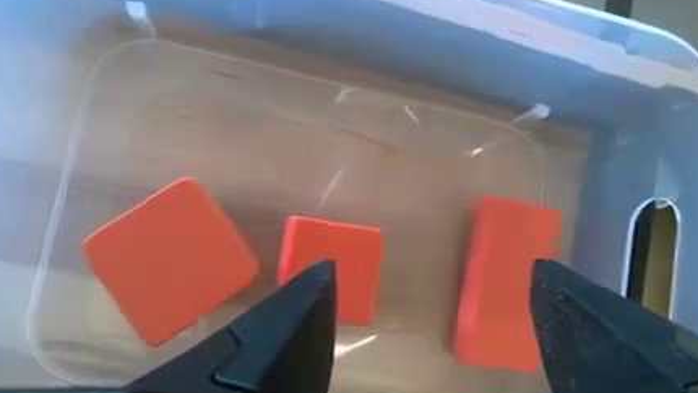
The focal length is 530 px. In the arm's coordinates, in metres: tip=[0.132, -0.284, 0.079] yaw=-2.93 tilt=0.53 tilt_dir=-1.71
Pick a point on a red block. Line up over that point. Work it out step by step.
Red block: pixel (515, 233)
Going straight down, the gripper lands at: (387, 273)
Error right in the image: about 0.053 m
Error up in the image: about 0.014 m
Image right, in the arm's axes = (cos(yaw), sin(yaw)) = (cos(-2.93), sin(-2.93)) = (-0.978, -0.210)
Image up, in the arm's axes = (-sin(yaw), cos(yaw)) = (0.210, -0.978)
Move = error right * image right + error up * image up = 0.053 * (-0.978, -0.210) + 0.014 * (0.210, -0.978) = (-0.049, -0.025) m
Goal = tip + move = (0.132, -0.284) + (-0.049, -0.025) = (0.083, -0.309) m
Length of the move = sqrt((-0.049)^2 + (-0.025)^2) = 0.055 m
Already lined up (within 0.02 m)? 0.055 >= 0.02, so no
